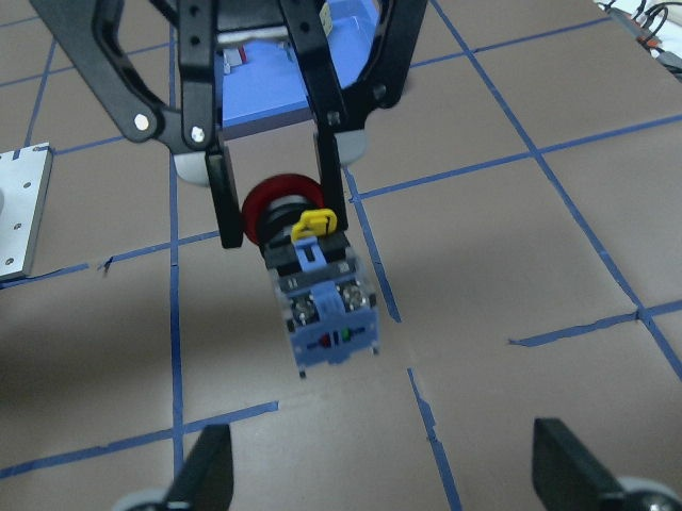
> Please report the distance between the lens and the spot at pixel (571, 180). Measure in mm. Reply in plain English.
Measured from the camera, the spot at pixel (571, 180) is 606 mm away.
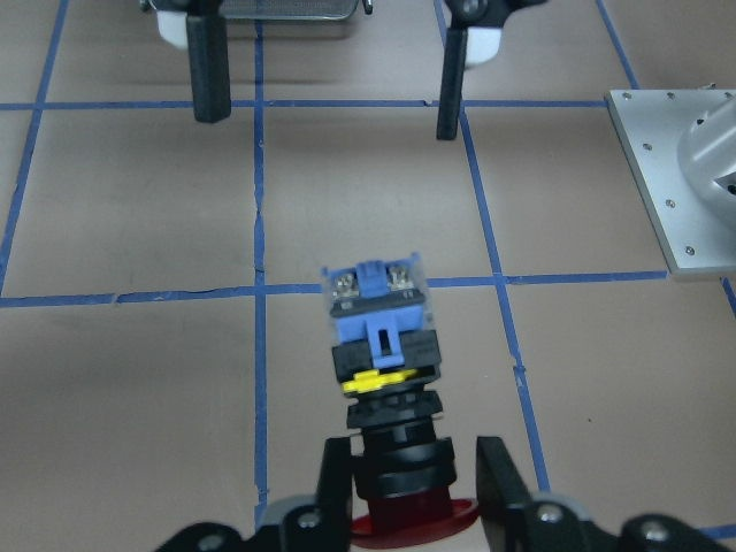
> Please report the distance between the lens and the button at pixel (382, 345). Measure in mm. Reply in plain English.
Measured from the camera, the button at pixel (382, 345) is 150 mm away.
